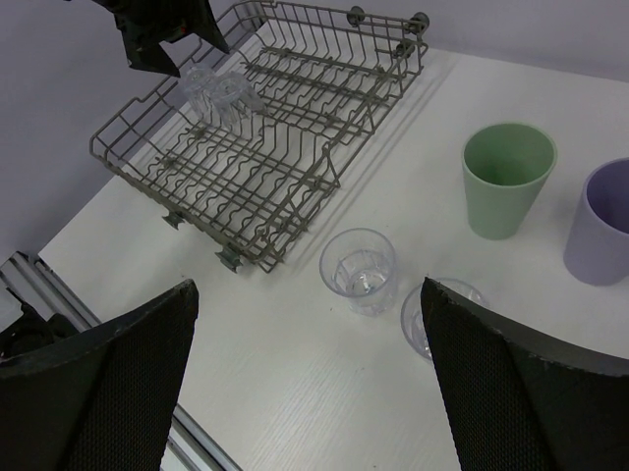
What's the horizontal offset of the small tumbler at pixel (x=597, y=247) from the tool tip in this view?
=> 266 mm right
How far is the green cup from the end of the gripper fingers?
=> ~373 mm
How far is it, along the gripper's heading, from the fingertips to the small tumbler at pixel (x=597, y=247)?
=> ~138 mm
